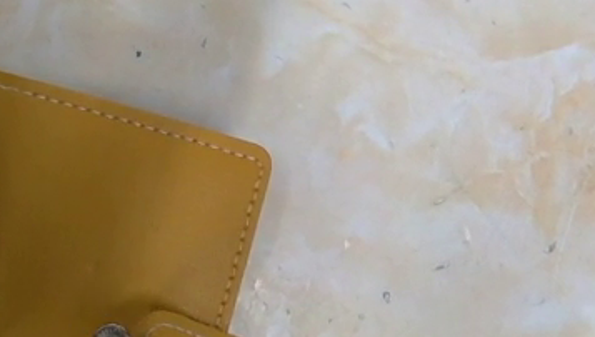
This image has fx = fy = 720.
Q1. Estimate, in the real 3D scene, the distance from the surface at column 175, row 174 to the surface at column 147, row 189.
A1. Approximately 0.7 centimetres.

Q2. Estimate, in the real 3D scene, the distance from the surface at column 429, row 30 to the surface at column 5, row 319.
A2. Approximately 13.2 centimetres.

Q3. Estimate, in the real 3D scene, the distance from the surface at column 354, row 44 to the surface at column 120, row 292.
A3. Approximately 9.0 centimetres.

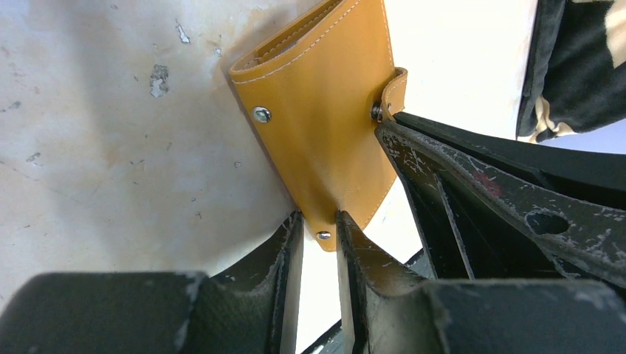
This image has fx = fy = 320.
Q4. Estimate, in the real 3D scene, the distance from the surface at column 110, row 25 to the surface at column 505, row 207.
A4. Approximately 11.6 centimetres.

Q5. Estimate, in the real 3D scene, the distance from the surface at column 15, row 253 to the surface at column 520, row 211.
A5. Approximately 13.1 centimetres.

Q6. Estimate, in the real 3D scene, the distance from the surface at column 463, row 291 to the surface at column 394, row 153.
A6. Approximately 11.0 centimetres.

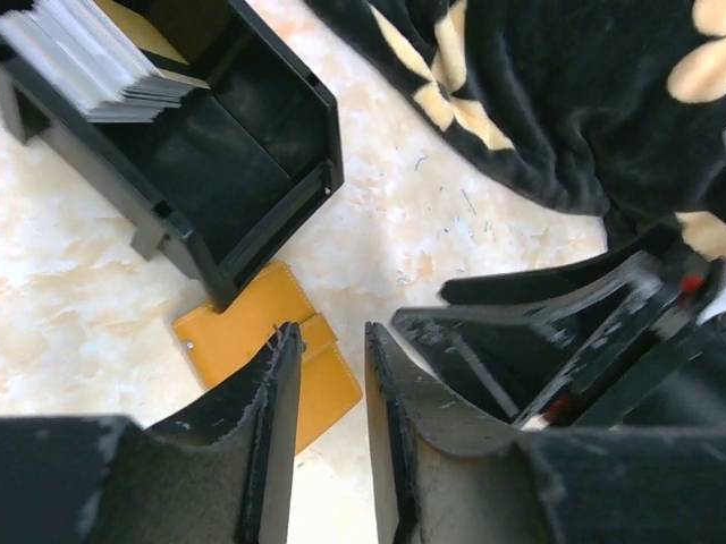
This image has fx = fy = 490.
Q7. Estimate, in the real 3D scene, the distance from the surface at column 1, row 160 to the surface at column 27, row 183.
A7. Approximately 1.7 centimetres.

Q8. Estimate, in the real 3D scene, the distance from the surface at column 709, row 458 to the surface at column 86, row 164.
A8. Approximately 29.1 centimetres.

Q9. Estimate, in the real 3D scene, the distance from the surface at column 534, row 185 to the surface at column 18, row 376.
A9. Approximately 40.3 centimetres.

